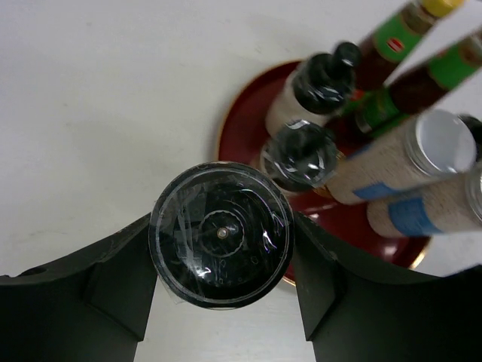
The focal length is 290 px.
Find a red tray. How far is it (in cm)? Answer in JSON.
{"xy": [243, 135], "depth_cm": 36.7}
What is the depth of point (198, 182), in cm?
13.2
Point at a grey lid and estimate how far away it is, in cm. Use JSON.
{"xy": [440, 143], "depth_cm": 23.7}
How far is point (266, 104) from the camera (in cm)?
38.5
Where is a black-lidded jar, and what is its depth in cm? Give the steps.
Position in the image: (221, 237)
Edge pixels: (221, 162), (221, 308)
Size in the image = 308 - 162 = 146 px
Actual size ≈ 6.2 cm
Depth = focal length * actual size / size in the image = 290 * 6.2 / 146 = 12.3 cm
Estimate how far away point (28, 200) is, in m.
0.30
